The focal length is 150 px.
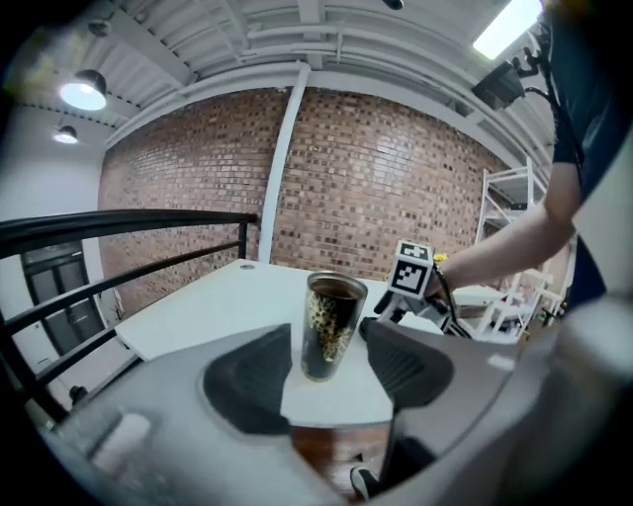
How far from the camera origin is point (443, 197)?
1.135 m

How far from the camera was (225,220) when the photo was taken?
826 millimetres

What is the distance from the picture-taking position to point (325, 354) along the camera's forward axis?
0.557 ft

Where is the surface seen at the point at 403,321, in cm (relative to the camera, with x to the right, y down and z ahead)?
(24.5, 21.0, 39.2)

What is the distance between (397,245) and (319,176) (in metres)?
0.896

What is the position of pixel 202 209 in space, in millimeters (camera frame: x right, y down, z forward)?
(-1189, -431, 1225)

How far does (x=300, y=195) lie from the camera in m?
1.195

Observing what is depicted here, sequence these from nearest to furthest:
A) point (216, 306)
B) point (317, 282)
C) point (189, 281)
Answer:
point (317, 282)
point (216, 306)
point (189, 281)

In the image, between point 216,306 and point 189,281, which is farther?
point 189,281

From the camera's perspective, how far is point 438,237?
3.975 ft

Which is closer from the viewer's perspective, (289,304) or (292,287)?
(289,304)

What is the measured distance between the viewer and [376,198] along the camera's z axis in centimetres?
117.4

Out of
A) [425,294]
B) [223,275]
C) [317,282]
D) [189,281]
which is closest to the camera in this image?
[317,282]

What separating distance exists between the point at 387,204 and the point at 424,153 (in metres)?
0.648

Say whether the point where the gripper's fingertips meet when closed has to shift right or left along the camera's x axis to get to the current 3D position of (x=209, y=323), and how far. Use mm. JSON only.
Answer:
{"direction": "left", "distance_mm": 249}

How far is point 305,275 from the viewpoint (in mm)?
638

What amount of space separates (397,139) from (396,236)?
2.899 ft

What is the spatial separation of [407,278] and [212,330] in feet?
1.270

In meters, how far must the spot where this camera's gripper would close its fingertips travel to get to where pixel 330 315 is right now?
0.044

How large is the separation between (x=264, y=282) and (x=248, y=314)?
19.4 cm

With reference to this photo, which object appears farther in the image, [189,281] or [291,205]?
[189,281]

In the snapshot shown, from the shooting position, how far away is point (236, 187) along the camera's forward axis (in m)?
1.187

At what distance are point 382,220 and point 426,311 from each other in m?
1.093

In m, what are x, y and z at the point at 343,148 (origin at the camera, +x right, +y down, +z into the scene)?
(0.186, -0.873, 1.102)

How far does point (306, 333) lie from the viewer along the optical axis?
0.177m

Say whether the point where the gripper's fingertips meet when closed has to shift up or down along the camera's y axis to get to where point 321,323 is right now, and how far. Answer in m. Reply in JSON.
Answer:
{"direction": "down", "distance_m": 0.027}

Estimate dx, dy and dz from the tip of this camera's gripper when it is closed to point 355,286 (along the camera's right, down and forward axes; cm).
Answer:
(3.6, -1.0, 7.6)
